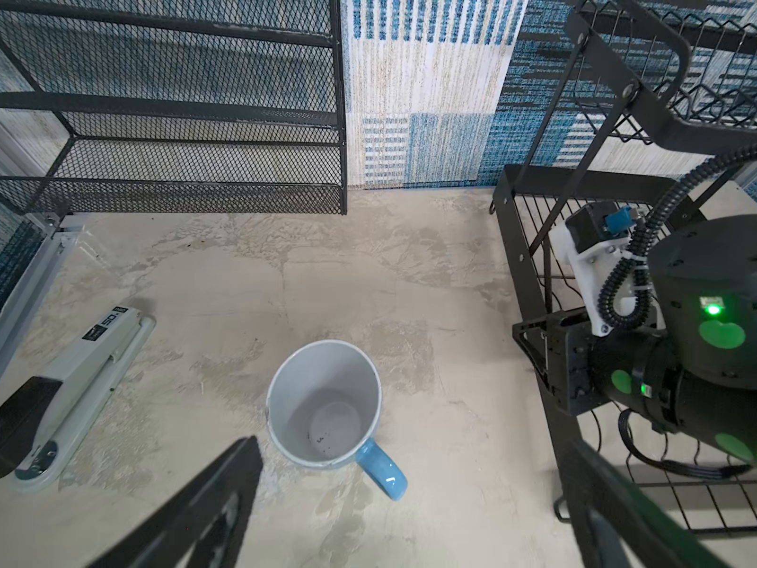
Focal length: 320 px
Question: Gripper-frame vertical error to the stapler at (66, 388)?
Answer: down 4.4 inches

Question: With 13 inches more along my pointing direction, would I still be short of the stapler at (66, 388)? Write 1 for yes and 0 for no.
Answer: 0

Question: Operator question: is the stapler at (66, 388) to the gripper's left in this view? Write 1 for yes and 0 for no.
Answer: 1

